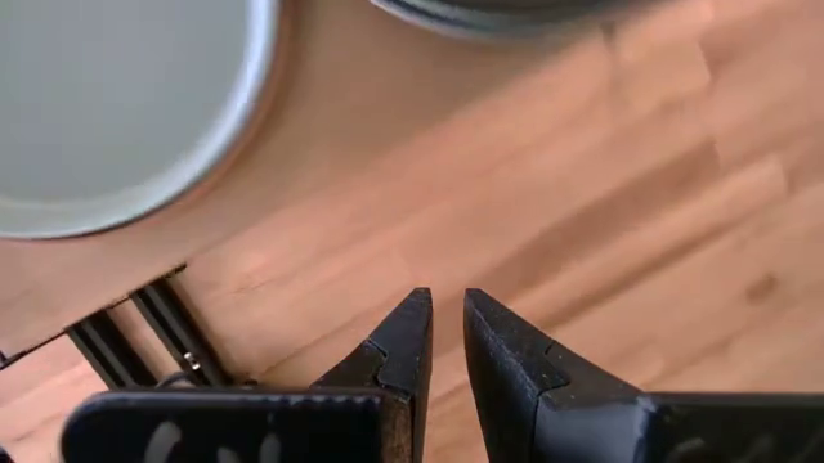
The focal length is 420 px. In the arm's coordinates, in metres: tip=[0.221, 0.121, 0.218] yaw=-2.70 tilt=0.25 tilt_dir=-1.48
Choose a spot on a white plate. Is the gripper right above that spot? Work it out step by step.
White plate: at (133, 75)
Going straight down, the gripper lands at: (403, 227)
Offset right in the image ~ -0.122 m
Offset up in the image ~ 0.080 m
Image right, in the arm's axes = (cos(yaw), sin(yaw)) = (cos(-2.70), sin(-2.70)) = (-0.904, -0.427)
Image up, in the arm's axes = (-sin(yaw), cos(yaw)) = (0.427, -0.904)
Move = offset right * image right + offset up * image up = -0.122 * (-0.904, -0.427) + 0.080 * (0.427, -0.904) = (0.144, -0.020) m
New position = tip + move = (0.221, 0.121) + (0.144, -0.020) = (0.365, 0.101) m
Distance to move = sqrt(0.144**2 + (-0.020)**2) = 0.145 m
Lined up (within 0.02 m)? 0.145 >= 0.02, so no
